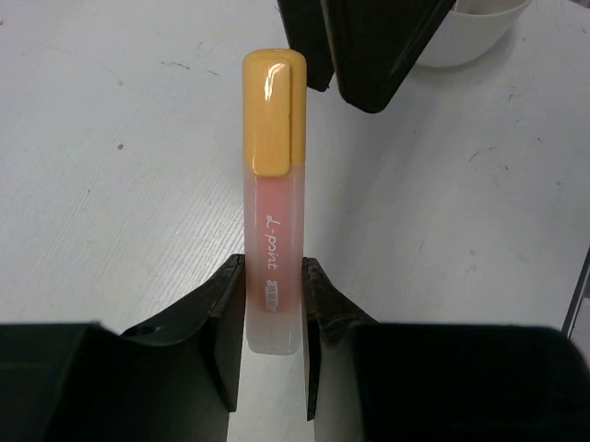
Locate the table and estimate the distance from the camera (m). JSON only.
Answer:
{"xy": [112, 184], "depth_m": 0.369}

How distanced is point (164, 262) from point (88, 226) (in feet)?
0.28

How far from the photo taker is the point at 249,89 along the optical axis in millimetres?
128

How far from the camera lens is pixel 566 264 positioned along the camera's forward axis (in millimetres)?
363

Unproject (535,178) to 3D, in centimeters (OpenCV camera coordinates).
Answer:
(26.1, -4.9, 37.9)

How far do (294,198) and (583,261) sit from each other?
379 millimetres

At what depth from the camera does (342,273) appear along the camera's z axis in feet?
1.17

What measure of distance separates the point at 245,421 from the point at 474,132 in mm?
373

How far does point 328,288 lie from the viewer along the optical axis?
0.345 feet

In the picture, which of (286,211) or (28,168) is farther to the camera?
(28,168)

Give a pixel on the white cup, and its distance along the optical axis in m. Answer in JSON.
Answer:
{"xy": [466, 46], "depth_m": 0.345}

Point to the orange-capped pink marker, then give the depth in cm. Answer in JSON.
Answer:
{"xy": [273, 184], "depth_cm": 13.2}

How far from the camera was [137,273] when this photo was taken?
35.3 centimetres

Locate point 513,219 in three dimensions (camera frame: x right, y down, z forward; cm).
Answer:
(23.2, -0.5, 37.0)

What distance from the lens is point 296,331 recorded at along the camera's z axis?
0.14 meters

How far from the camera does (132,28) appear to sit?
0.40 meters

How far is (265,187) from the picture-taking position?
0.435 ft

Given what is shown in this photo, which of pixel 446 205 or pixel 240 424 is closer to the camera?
pixel 240 424

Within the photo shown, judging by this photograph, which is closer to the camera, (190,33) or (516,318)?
(516,318)

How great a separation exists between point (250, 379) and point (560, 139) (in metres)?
0.41
